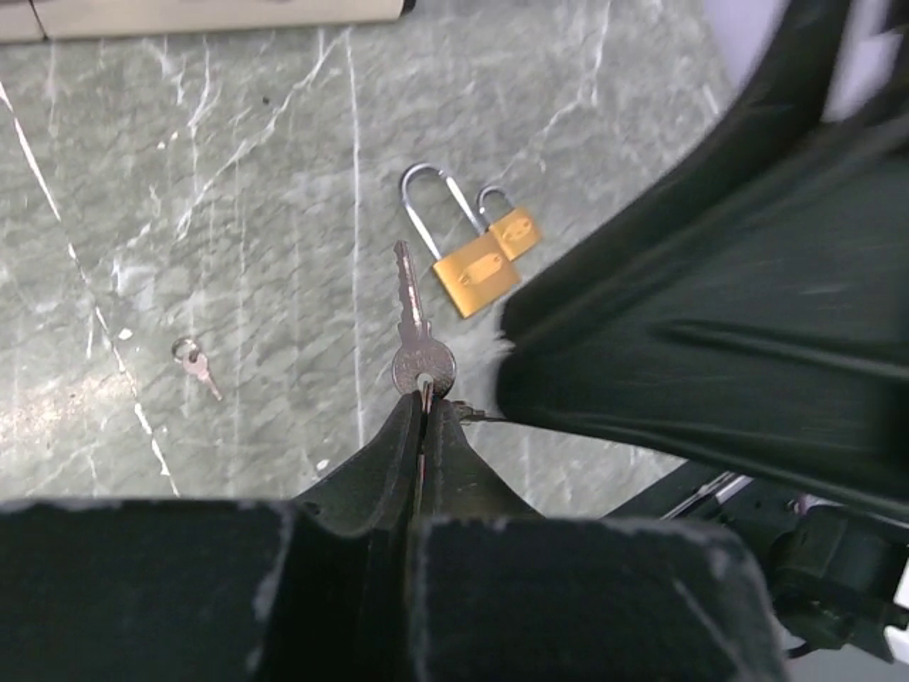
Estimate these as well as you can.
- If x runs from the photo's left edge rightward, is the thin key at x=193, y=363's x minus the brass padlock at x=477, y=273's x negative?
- yes
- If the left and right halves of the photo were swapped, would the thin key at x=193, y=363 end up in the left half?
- no
